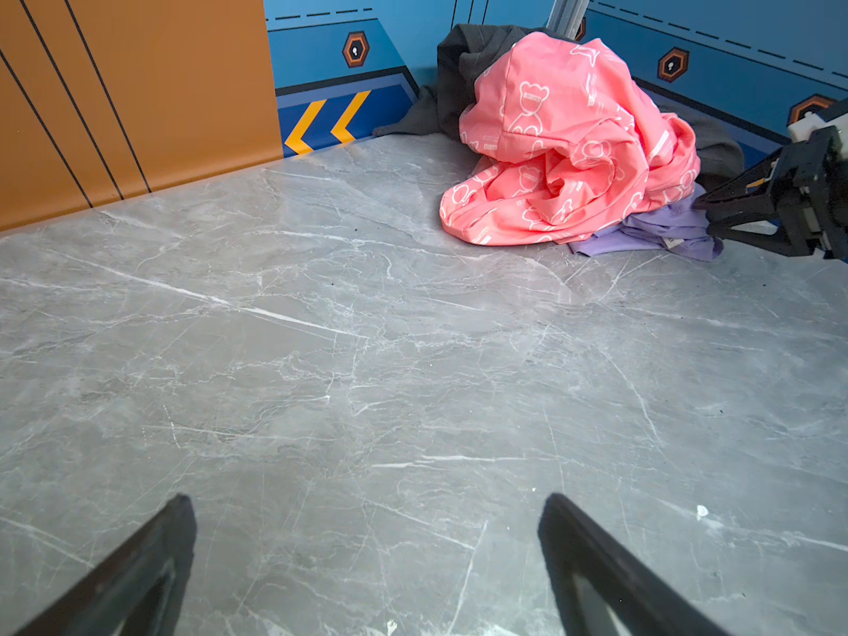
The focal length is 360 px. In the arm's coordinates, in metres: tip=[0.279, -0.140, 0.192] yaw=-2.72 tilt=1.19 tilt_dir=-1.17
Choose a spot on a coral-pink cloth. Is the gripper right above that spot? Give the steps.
Coral-pink cloth: pixel (592, 160)
Where the gripper would land: (354, 595)
Gap right in the image: about 0.230 m
Gap up in the image: about 0.315 m
Image right, in the arm's axes = (cos(yaw), sin(yaw)) = (cos(-2.72), sin(-2.72)) = (-0.912, -0.409)
Image up, in the arm's axes = (-sin(yaw), cos(yaw)) = (0.409, -0.912)
Move = gap right * image right + gap up * image up = 0.230 * (-0.912, -0.409) + 0.315 * (0.409, -0.912) = (-0.081, -0.381) m
Goal = tip + move = (0.279, -0.140) + (-0.081, -0.381) = (0.198, -0.521) m
Length of the move = sqrt((-0.081)^2 + (-0.381)^2) = 0.390 m
Lined up (within 0.02 m)? 0.390 >= 0.02, so no
